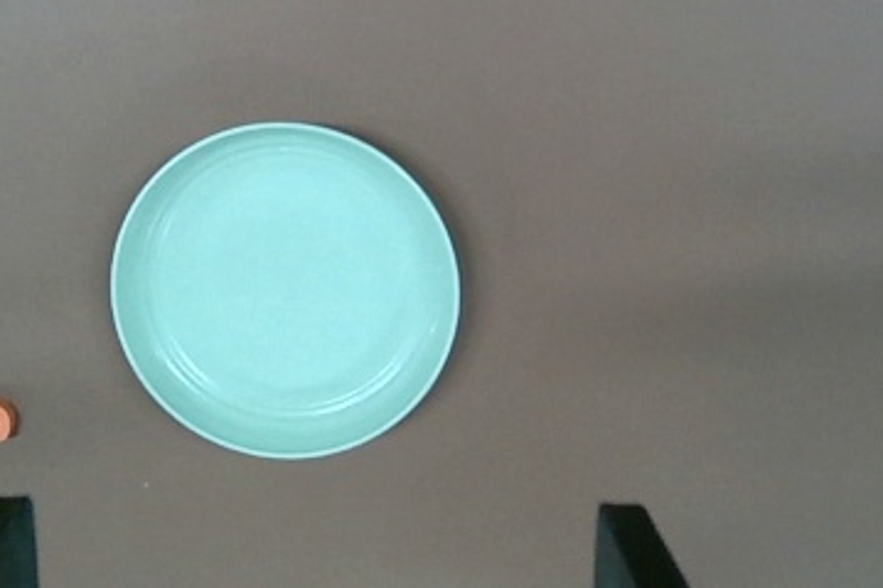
can u tell if the green plate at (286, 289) is left or right of gripper
Left
Would a 700 millimetres advance of the TCP along its approach vector fall short of the green plate? (yes/no)
No
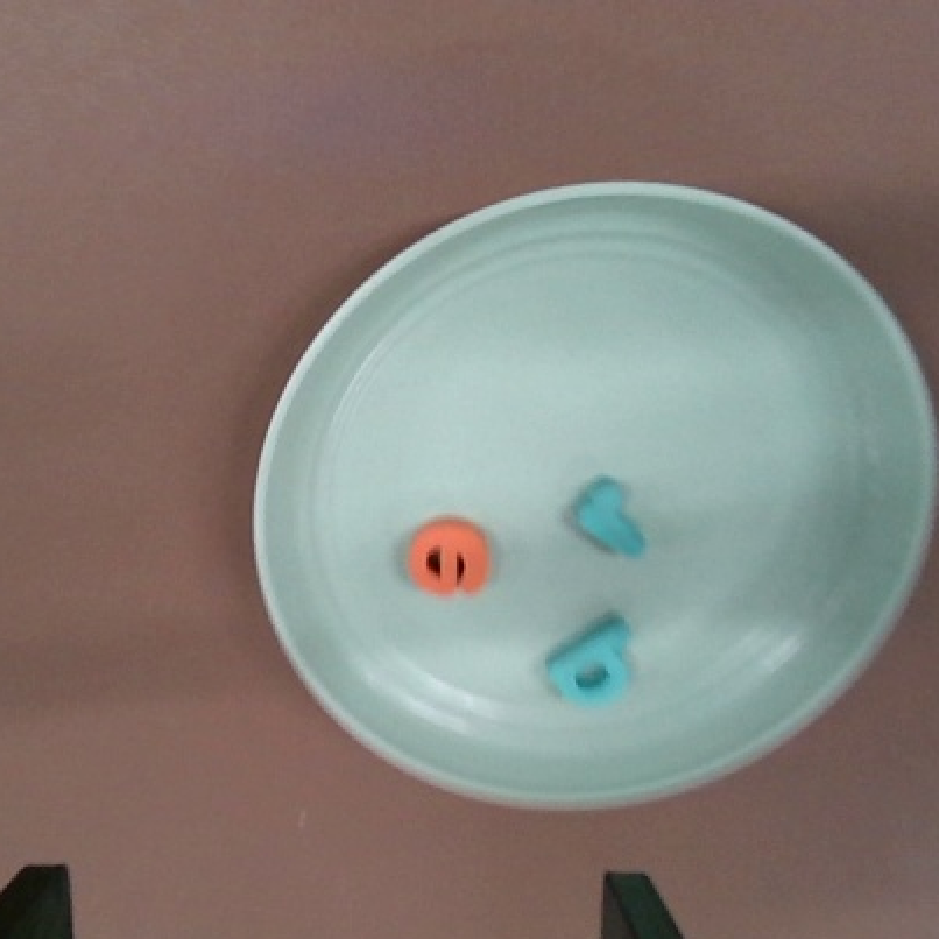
can u tell if the green plate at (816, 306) is left or right of gripper
Right
Would a 70 millimetres advance of the TCP along its approach vector fall short of the green plate? (yes/no)
Yes
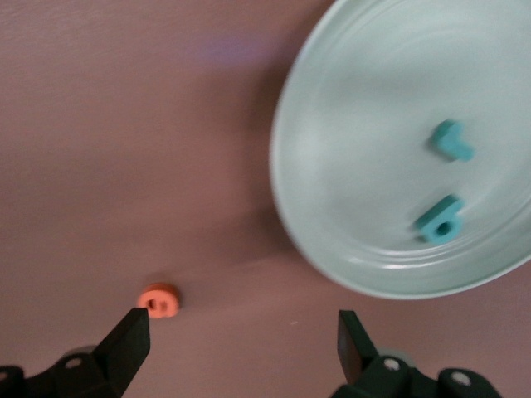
can u tell if the green plate at (365, 166) is left or right of gripper
Right
Would a 62 millimetres advance of the TCP along its approach vector fall short of the green plate at (365, 166)? (yes/no)
No
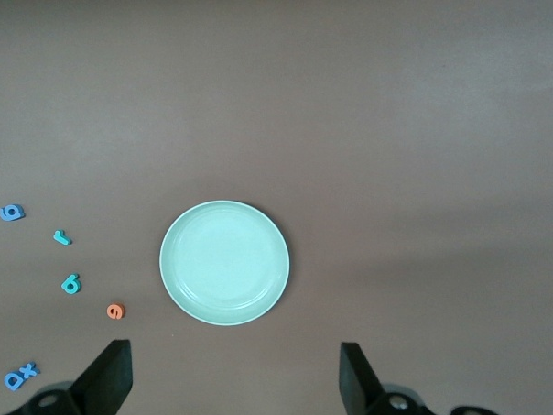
can u tell if the green plate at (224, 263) is left or right of gripper
Left
Would a 800 millimetres advance of the TCP along its approach vector fall short of the green plate? (yes/no)
No
